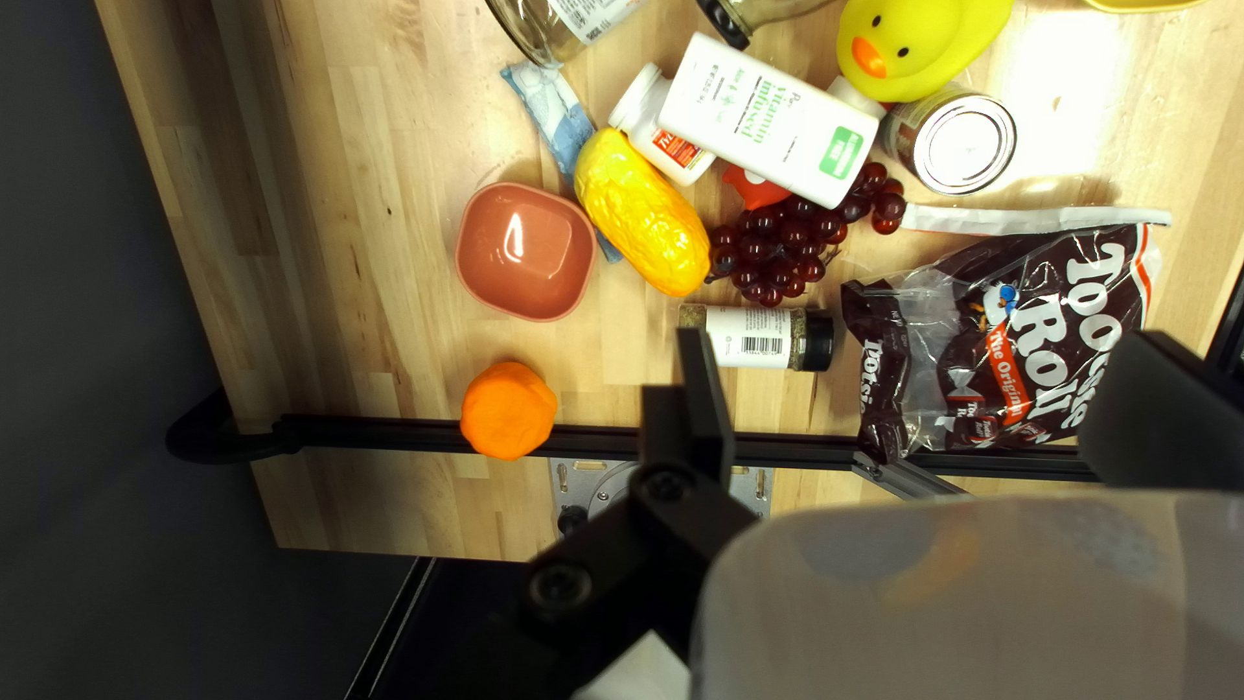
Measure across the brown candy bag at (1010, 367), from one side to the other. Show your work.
Actual span ≈ 14.8 cm
Opposite edges: (996, 237), (1019, 446)
Span in the image = √((1019 − 996)² + (446 − 237)²) = 210 px
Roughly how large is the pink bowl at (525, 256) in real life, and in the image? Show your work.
Actual span ≈ 9.5 cm
Opposite edges: (459, 232), (590, 272)
Span in the image = √((590 − 459)² + (272 − 232)²) = 137 px
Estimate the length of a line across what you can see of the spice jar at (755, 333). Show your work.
Actual span ≈ 4.1 cm
Opposite edges: (754, 367), (757, 308)
Span in the image = √((757 − 754)² + (367 − 308)²) = 59 px
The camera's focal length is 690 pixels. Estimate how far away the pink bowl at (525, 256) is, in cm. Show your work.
Distance from the camera = focal length × actual span / span in the image = 690 × 9.5 / 137 = 47.8 cm
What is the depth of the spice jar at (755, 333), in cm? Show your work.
Distance from the camera = focal length × actual span / span in the image = 690 × 4.1 / 59 = 47.9 cm
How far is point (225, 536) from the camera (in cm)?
64.2
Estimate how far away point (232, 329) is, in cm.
56.9
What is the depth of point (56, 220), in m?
0.474
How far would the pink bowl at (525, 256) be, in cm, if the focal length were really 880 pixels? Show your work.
Distance from the camera = focal length × actual span / span in the image = 880 × 9.5 / 137 = 61.0 cm
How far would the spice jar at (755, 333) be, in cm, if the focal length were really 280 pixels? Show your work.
Distance from the camera = focal length × actual span / span in the image = 280 × 4.1 / 59 = 19.5 cm
